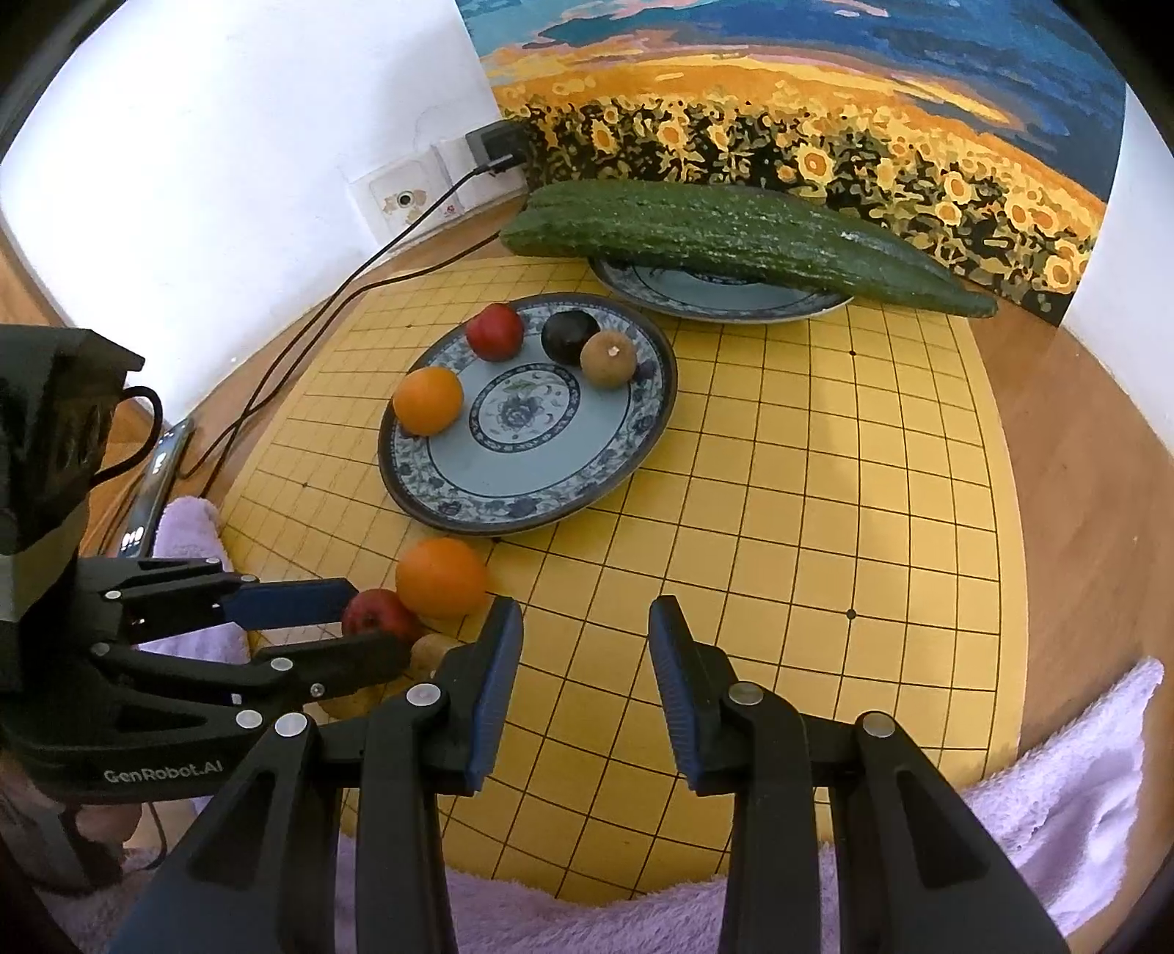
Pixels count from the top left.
[request] narrower than 1 centimetre, the brown kiwi at (609, 352)?
[reply] no
[request] Distance between the orange at (425, 402) and the blue-patterned plate at (536, 445) please
Give it in centimetres. Digits only.
[reply] 6
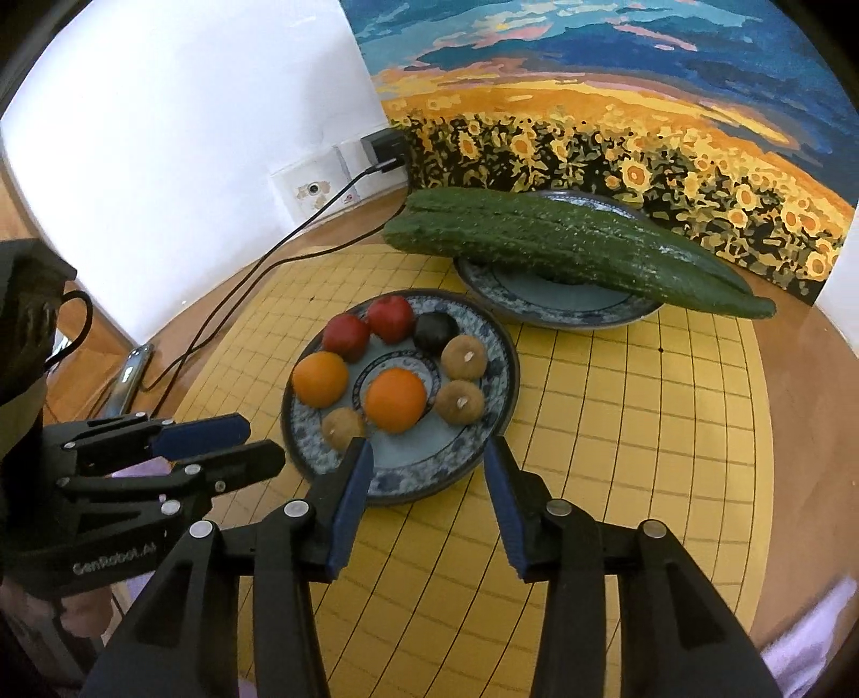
[request] narrower than 4.3 centimetres, the orange at (395, 403)?
[reply] yes
[request] Distance between the orange at (395, 403) and the brown kiwi at (460, 403) please
Give it in centimetres. Digits only.
[reply] 3
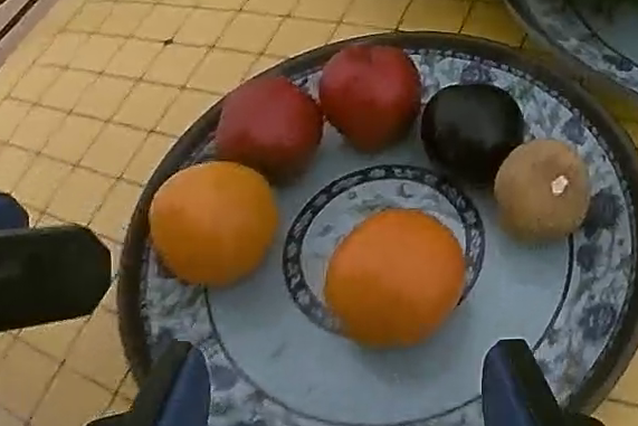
[request] Distance between the patterned plate at (313, 415) and the orange at (393, 278) please
Give it in centimetres. Digits only.
[reply] 4
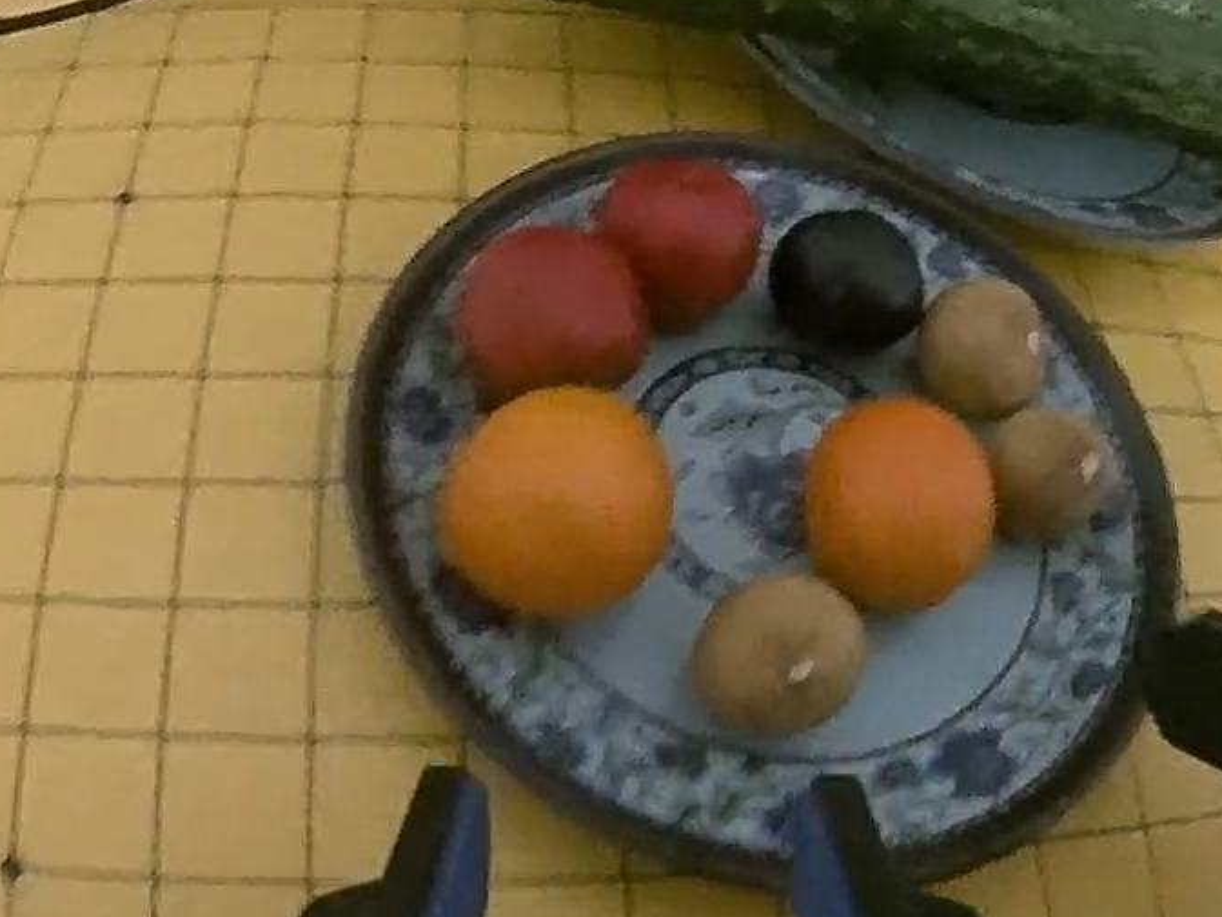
[request] Distance between the brown fruit at (783, 650) and the yellow grid board at (6, 700) please
Give it in centimetres. Digits only.
[reply] 12
